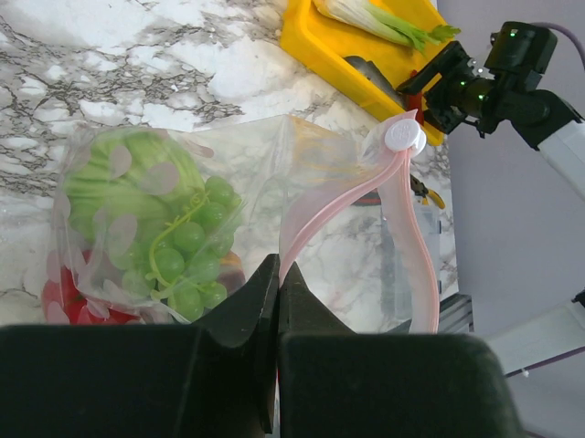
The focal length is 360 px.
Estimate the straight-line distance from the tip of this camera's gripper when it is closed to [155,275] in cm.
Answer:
11.0

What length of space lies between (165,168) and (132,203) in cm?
3.4

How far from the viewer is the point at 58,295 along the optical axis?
275 mm

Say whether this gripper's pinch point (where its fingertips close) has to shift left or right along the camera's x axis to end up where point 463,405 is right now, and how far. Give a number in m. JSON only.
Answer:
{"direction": "right", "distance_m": 0.021}

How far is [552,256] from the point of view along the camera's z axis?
0.725 metres

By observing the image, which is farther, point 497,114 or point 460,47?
point 460,47

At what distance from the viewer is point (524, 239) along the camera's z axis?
2.489 ft

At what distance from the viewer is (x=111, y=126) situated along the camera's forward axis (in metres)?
0.352

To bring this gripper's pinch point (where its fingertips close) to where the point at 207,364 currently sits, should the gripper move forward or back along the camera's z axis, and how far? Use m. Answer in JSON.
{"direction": "back", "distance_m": 0.109}

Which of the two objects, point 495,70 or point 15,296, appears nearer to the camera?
point 15,296

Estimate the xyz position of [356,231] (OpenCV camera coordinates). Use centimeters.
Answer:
(10.4, 1.3, 60.0)

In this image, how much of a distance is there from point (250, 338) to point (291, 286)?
0.042m

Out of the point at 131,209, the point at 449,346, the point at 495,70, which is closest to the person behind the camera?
the point at 449,346

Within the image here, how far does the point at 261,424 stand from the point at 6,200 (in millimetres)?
327

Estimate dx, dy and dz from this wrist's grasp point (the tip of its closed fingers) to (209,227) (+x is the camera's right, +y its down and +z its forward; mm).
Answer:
(-53, -16, 99)

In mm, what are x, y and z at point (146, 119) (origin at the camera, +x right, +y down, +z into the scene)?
(-156, -110, 375)

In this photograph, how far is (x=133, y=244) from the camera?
9.32 inches

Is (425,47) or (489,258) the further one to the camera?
(489,258)

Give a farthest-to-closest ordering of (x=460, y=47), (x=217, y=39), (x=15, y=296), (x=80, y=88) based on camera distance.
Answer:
(x=460, y=47), (x=217, y=39), (x=80, y=88), (x=15, y=296)

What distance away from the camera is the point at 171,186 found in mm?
252

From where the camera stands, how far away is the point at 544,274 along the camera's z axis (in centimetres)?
74.1

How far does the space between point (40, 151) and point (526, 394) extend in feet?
3.202

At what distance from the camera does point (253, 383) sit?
6.0 centimetres

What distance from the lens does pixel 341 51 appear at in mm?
573

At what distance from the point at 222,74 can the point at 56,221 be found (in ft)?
0.831

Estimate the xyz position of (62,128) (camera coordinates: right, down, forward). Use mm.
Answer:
(-214, -88, 325)

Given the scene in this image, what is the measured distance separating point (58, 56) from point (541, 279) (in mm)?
889
